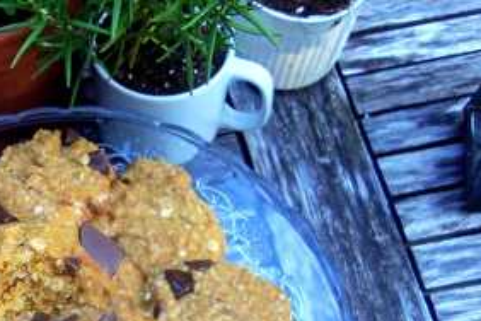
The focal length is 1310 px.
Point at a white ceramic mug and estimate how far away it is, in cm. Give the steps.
Position in the image: (197, 101)
Opposite edges: (98, 99), (272, 99)
Span in pixels = 272 - 98 = 174 px
Actual span ~ 11.5 cm
Distance = focal length * actual span / span in pixels = 1310 * 11.5 / 174 = 86.6 cm
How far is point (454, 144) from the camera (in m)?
0.932
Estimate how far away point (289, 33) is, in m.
0.907
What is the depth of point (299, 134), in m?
0.943
